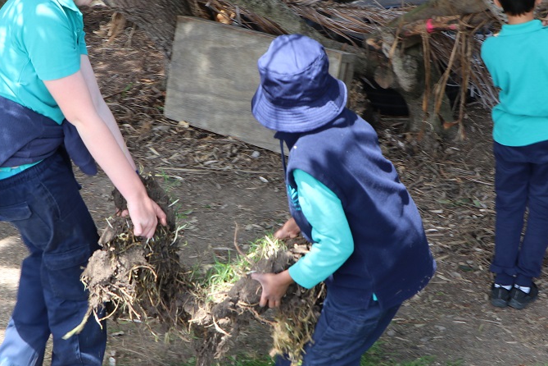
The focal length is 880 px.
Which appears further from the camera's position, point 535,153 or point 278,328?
point 535,153

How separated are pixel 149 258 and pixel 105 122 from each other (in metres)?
0.52

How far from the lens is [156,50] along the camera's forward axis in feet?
24.1

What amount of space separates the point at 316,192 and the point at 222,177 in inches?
114

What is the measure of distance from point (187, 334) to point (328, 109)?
115cm

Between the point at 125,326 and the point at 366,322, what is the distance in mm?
1477

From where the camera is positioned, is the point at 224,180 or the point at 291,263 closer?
the point at 291,263

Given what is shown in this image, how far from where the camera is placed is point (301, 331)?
3.14 metres

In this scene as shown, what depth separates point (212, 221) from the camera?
198 inches

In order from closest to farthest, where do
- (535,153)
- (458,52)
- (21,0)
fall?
(21,0) → (535,153) → (458,52)

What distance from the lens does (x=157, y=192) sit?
3.28 metres

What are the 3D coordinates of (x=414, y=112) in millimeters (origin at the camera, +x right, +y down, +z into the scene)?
(896, -448, 5720)

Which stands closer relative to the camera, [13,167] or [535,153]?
[13,167]

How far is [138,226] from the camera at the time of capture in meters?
2.98

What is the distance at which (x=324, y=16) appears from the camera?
229 inches

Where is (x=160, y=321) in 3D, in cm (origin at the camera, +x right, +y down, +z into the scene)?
(-43, 53, 334)

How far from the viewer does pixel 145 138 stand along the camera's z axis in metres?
6.04

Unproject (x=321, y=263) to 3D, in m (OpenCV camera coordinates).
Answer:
(0.15, 0.25, 2.79)

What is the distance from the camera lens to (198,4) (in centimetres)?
598

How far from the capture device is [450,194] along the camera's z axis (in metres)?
5.36

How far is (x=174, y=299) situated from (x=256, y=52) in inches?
104

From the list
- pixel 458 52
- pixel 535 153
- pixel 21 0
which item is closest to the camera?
pixel 21 0

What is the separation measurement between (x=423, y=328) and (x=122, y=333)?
1387 millimetres
